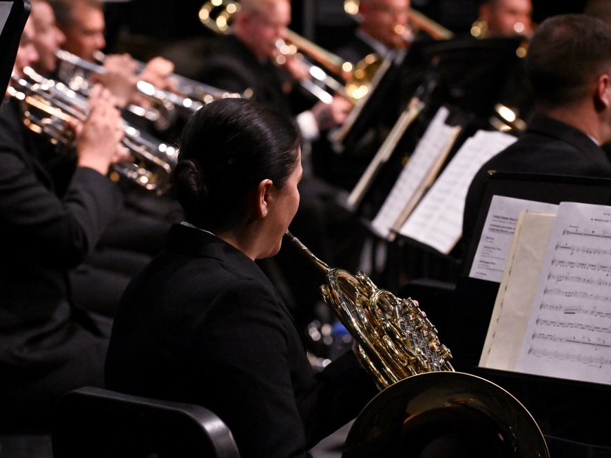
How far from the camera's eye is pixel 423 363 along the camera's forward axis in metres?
3.24

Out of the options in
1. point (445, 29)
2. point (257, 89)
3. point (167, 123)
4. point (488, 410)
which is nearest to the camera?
point (488, 410)

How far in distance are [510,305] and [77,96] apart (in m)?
2.27

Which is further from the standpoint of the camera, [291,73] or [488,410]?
[291,73]

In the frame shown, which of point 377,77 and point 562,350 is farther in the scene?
point 377,77

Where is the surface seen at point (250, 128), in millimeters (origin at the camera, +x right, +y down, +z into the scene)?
(-101, -183, 2902)

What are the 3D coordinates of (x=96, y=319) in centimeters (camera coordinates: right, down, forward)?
(-59, 26, 453)

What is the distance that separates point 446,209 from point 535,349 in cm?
190

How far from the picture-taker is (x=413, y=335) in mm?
3304

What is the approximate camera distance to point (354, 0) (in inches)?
451

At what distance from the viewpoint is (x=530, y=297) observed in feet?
11.3

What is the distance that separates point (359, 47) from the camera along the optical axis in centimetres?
1060

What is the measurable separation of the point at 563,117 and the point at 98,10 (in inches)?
106

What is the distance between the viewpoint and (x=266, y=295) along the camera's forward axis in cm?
276

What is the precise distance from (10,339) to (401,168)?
2.66m

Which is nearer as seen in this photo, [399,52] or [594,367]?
[594,367]

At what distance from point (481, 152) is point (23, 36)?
1561 millimetres

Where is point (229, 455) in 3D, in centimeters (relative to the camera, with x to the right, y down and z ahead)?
(-12, 35, 248)

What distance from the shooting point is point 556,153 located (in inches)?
175

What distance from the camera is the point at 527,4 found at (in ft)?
36.0

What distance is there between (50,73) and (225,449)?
3.76 m

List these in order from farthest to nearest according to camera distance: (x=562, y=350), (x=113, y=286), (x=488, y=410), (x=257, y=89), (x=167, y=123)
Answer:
1. (x=257, y=89)
2. (x=167, y=123)
3. (x=113, y=286)
4. (x=562, y=350)
5. (x=488, y=410)

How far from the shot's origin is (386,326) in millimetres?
3243
